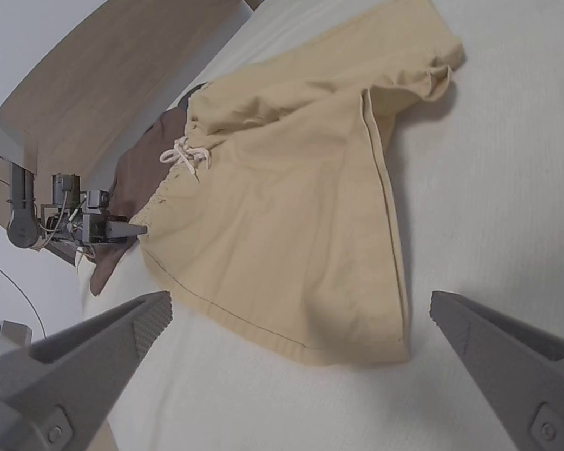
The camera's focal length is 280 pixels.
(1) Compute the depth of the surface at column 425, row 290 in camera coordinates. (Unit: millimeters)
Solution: 145 millimeters
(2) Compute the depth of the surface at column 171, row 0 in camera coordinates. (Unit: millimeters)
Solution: 892 millimeters
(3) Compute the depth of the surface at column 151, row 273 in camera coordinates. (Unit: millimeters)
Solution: 375 millimeters
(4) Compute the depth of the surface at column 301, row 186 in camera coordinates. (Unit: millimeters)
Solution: 256 millimeters
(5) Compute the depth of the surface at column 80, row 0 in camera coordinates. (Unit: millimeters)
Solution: 729 millimeters
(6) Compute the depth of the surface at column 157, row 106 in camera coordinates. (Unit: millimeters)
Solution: 978 millimeters
